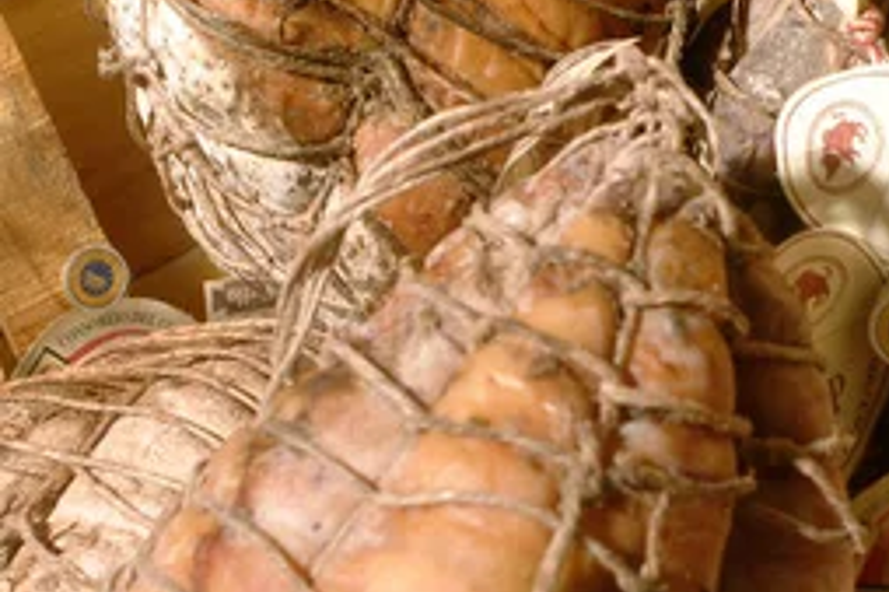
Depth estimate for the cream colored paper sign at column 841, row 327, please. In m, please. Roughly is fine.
Somewhere near 0.81 m.
